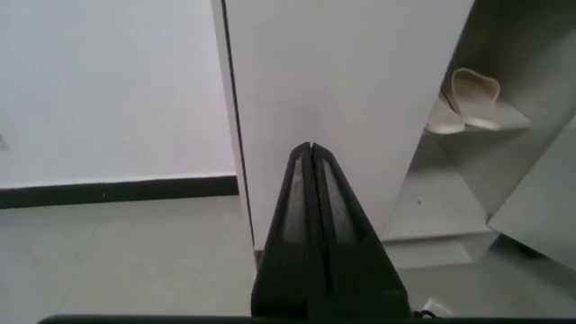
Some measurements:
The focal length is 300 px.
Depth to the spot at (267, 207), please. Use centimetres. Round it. about 40 cm
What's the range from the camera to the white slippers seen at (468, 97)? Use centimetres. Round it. about 46 cm
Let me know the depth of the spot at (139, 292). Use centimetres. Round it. about 56 cm
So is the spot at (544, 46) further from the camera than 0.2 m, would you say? yes
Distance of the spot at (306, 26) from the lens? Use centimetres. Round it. about 25 cm
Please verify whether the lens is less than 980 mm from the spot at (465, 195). yes
